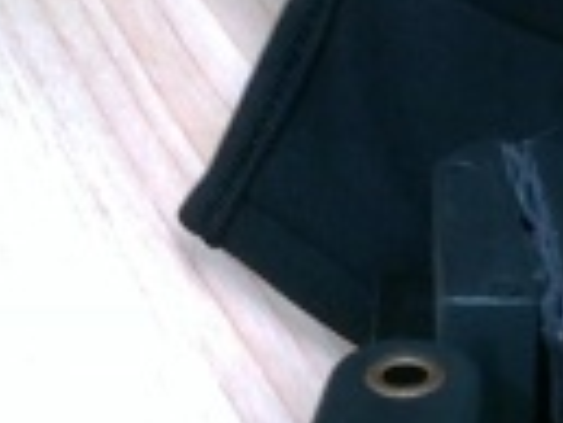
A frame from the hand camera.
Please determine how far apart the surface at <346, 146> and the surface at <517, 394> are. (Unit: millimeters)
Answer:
about 44 millimeters
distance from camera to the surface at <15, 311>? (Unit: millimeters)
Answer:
about 125 millimeters
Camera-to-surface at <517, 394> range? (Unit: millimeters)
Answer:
about 74 millimeters
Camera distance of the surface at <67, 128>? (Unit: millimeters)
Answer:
about 134 millimeters
